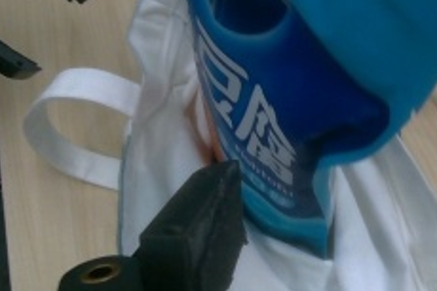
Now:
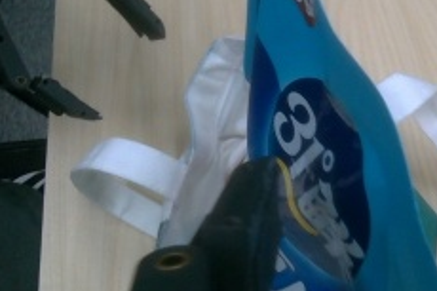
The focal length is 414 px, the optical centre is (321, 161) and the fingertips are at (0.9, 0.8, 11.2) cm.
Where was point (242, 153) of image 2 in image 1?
[194, 87]
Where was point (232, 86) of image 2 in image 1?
[173, 31]
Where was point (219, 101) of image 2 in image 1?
[163, 45]
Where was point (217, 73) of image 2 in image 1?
[155, 16]
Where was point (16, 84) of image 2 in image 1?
out of view
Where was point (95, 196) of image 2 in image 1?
[56, 159]
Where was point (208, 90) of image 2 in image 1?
[149, 33]
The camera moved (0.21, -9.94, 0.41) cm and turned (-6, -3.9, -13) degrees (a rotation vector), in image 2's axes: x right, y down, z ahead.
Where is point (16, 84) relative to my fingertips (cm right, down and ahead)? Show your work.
Match in image 1: out of view, so can't triangulate
Depth ≈ 23.3 cm
Right of the camera ≈ -17.4 cm
Down from the camera ≈ -4.4 cm
From the fingertips = (right, down, depth) - fingertips = (-17.4, -4.4, 23.3) - (0.9, 0.8, 11.2) = (-18.3, -5.2, 12.1) cm
If I closed now, would that point be between the fingertips? no
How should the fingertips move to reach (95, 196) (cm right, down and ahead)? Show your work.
Match in image 1: (56, 159)
Lens distortion: small
Corrected for the turn = (56, 159) rotated by (6, 3.9, 13) degrees = (103, 62)
Parallax in y = 62 - 196 = -134 px
Pixels from centre = 62 - 161 = -99 px
Depth = (focal length * move down - pixels from centre * move ahead) / parallax = (414 * (-9.94) - (-99) * 0.41) / (-134) = (-4115.16 - (-40.59)) / (-134) = -4074.57 / (-134) = 30.4 cm
Right of the camera ≈ -16.7 cm
Down from the camera ≈ 2.7 cm
From the fingertips = (right, down, depth) - fingertips = (-16.7, 2.7, 30.4) - (0.9, 0.8, 11.2) = (-17.6, 1.9, 19.2) cm
If I closed now, would that point be between the fingertips? no
